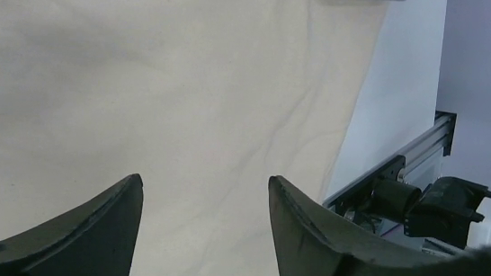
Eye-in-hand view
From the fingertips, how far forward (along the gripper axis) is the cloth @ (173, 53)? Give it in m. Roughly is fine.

0.15 meters or so.

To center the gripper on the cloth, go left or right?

The answer is left.

